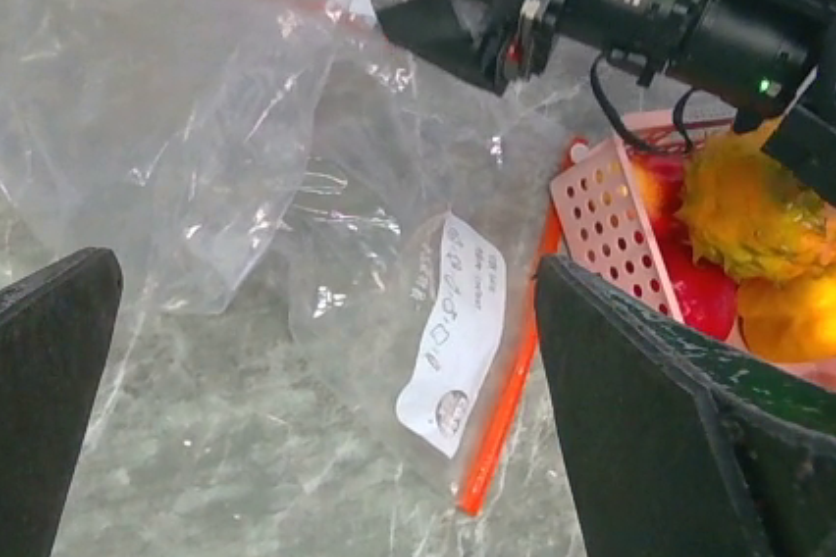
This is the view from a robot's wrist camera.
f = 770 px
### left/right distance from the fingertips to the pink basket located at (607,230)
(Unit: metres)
0.153 metres right

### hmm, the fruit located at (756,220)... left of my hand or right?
Right

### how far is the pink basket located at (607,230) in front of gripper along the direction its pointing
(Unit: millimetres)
203 millimetres

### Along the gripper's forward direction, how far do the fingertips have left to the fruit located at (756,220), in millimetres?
169 millimetres

